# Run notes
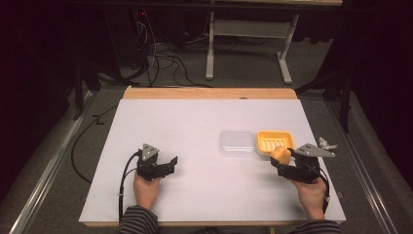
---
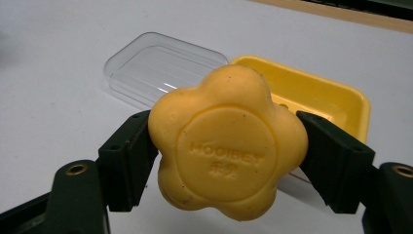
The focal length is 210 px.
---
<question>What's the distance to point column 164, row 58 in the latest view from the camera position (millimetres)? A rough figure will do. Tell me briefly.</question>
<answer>Roughly 276 mm.</answer>
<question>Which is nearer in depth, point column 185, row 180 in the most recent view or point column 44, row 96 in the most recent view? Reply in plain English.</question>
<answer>Point column 185, row 180 in the most recent view, it seems.</answer>
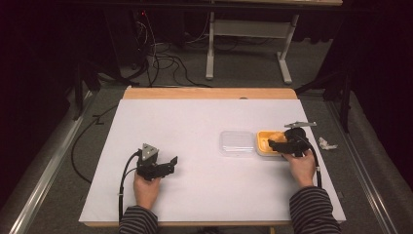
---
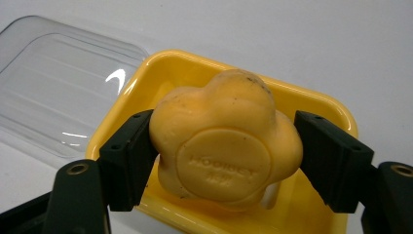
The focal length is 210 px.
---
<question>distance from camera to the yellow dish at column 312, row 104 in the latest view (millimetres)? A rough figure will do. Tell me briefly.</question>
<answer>It's about 120 mm away.</answer>
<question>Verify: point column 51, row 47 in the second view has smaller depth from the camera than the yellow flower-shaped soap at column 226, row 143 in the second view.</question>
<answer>Nope</answer>
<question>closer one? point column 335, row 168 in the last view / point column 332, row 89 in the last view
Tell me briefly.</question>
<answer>It's point column 335, row 168 in the last view.</answer>
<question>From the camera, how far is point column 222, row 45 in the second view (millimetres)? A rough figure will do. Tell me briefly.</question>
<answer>293 mm.</answer>
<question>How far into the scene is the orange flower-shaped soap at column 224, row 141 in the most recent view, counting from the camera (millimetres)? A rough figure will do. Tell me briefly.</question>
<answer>It's roughly 70 mm from the lens.</answer>
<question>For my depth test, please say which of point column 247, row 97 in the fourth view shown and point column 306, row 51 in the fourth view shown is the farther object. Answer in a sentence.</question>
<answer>Point column 306, row 51 in the fourth view shown is the farther one.</answer>
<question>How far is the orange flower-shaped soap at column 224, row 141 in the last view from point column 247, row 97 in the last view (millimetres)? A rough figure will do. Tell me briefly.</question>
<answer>Approximately 16 mm.</answer>
